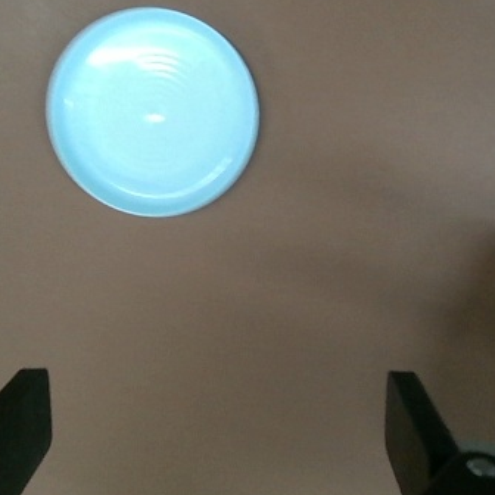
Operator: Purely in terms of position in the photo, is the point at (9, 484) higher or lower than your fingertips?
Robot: lower
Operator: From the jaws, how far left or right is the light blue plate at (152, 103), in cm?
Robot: 8.2 cm left
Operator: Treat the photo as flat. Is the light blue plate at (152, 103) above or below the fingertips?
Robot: above
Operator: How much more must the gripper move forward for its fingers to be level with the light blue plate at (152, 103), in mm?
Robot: 367 mm
